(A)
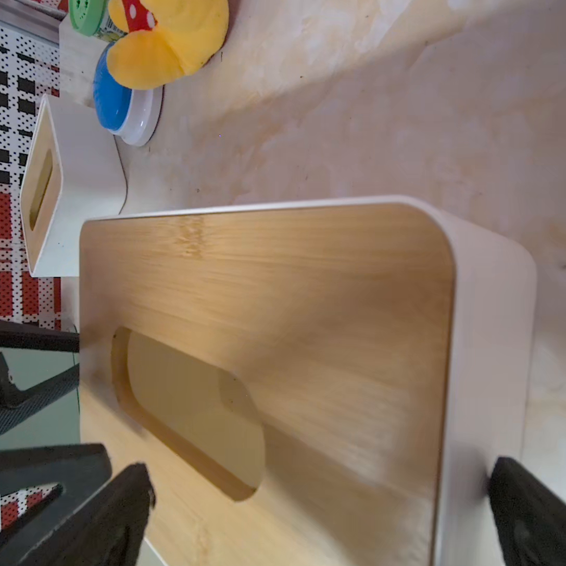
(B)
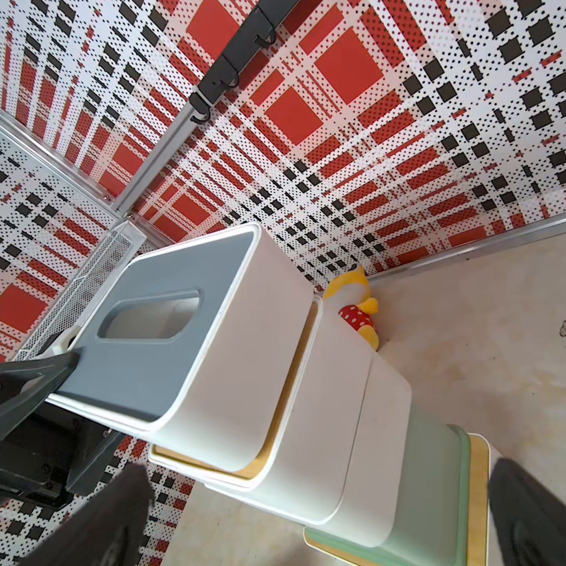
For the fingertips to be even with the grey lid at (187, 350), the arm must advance 83 mm.
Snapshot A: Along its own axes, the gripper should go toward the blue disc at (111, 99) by 191 mm left and 90 mm up.
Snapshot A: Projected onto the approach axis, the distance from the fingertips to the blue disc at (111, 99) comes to 302 mm.
